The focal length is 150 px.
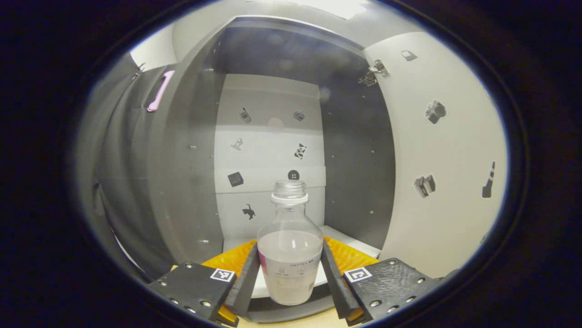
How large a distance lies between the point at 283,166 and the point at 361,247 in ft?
1.245

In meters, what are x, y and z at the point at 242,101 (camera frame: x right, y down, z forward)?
(-0.165, -0.253, 0.439)

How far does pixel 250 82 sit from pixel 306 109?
249 millimetres

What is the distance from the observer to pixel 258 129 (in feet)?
1.497

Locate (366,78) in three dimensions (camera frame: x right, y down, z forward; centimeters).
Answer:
(21.2, -27.7, 29.3)

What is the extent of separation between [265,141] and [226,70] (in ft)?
1.139

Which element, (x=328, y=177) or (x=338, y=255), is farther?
(x=328, y=177)

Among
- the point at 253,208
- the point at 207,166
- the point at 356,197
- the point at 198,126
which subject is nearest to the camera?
the point at 198,126

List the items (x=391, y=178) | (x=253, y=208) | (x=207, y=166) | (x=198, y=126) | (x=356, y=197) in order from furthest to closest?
(x=253, y=208), (x=356, y=197), (x=207, y=166), (x=391, y=178), (x=198, y=126)

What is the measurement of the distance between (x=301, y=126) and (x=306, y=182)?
9.01 inches

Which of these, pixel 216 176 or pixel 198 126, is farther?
pixel 216 176

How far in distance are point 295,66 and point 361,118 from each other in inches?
11.81

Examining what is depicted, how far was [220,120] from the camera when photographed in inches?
16.26

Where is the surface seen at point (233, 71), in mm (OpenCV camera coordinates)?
(-207, -400, 400)

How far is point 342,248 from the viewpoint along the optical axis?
0.332ft

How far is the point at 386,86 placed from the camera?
23.6 centimetres

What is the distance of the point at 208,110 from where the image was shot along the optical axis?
0.882 feet

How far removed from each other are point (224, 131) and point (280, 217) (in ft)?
1.314

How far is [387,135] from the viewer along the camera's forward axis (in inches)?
10.74

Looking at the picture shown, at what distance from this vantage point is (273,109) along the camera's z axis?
477mm

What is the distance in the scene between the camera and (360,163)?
366 millimetres

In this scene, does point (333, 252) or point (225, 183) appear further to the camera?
point (225, 183)

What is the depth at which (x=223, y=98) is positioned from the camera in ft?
1.362
